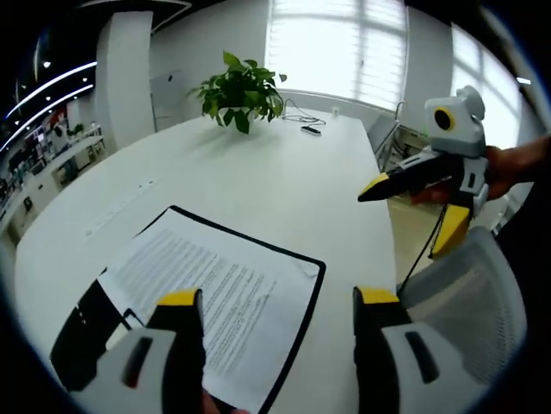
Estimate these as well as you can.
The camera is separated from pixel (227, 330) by 16.2 centimeters.
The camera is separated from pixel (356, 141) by 81.3 centimeters.
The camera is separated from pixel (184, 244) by 25.5 centimeters.
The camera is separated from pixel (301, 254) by 26.8 centimeters.
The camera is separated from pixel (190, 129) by 84.6 centimeters.
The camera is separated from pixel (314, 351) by 15.4 centimeters.
